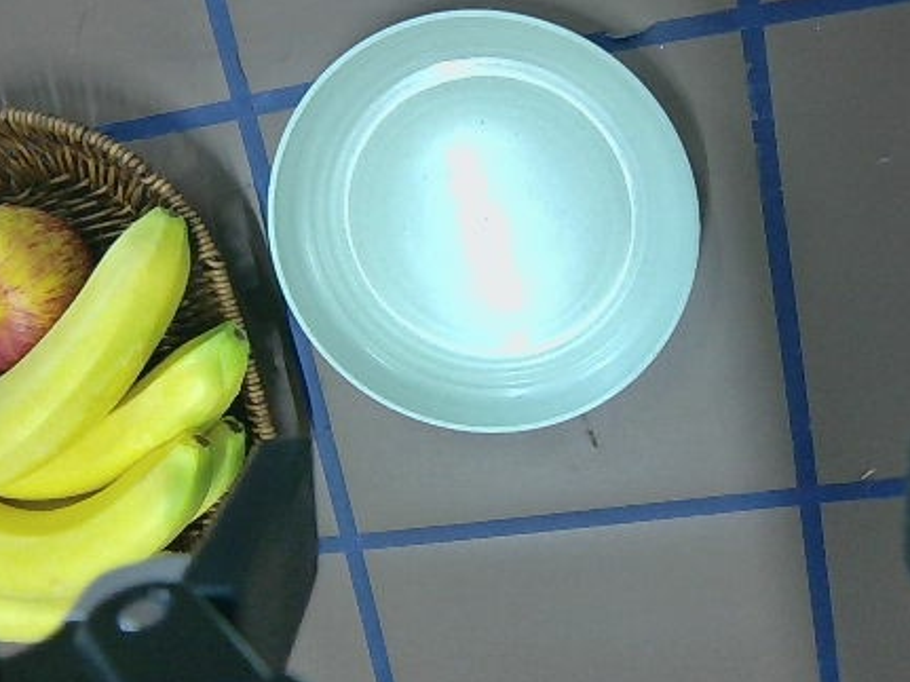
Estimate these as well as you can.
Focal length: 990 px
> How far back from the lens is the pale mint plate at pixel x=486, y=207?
45.9 centimetres
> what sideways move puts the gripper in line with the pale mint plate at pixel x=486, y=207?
4.2 centimetres left
